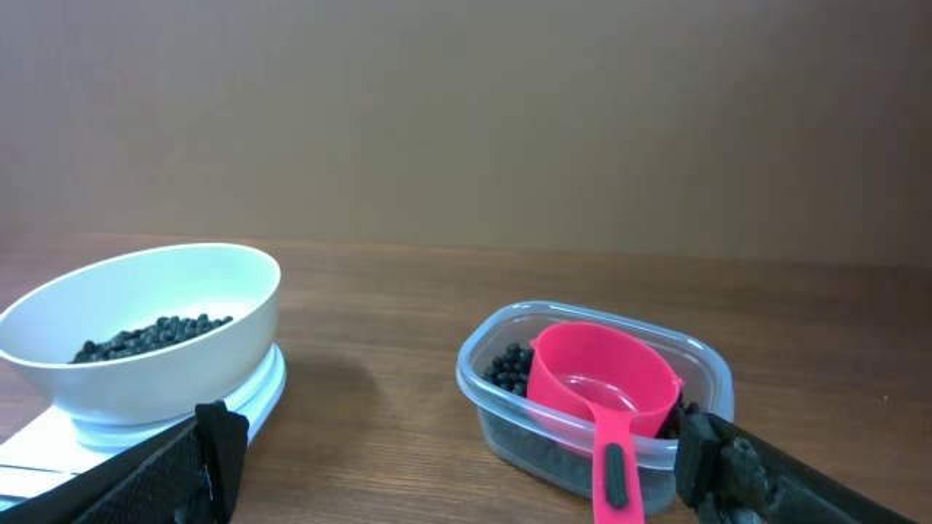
Need depth of the bowl near (146,315) from the camera. Measure in mm. Reply in plain English.
382 mm or so.
